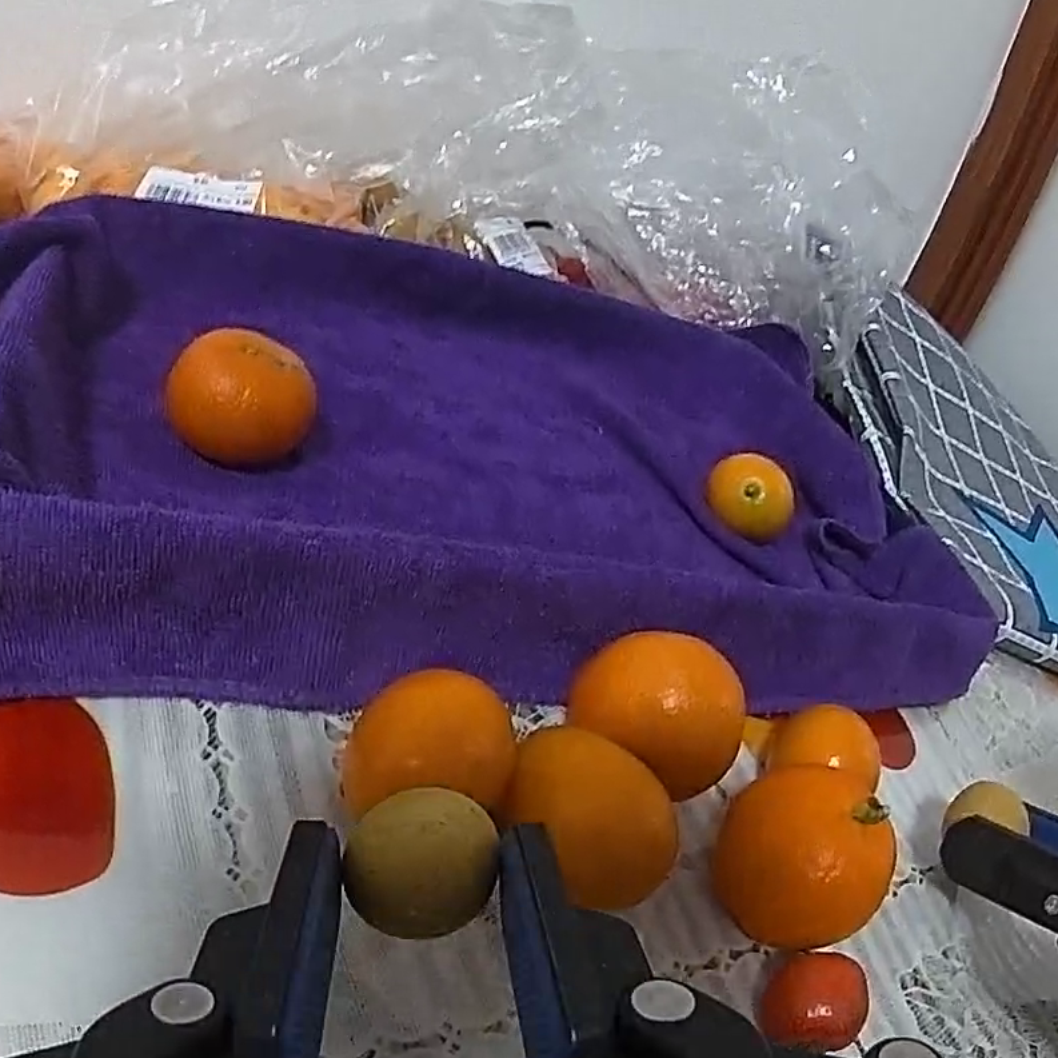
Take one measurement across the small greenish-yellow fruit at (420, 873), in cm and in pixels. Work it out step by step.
Actual span ≈ 2.2 cm
Endpoints: (420, 787), (420, 938)
Span in pixels = 938 − 787 = 151 px
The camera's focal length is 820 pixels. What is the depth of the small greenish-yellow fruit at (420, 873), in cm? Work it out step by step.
Depth = focal length × actual span ÷ span in pixels = 820 × 2.2 ÷ 151 = 11.9 cm
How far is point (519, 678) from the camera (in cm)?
18.8
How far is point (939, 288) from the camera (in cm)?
59.6
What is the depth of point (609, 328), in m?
0.354
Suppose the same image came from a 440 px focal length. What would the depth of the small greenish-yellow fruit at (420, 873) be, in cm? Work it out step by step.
Depth = focal length × actual span ÷ span in pixels = 440 × 2.2 ÷ 151 = 6.4 cm
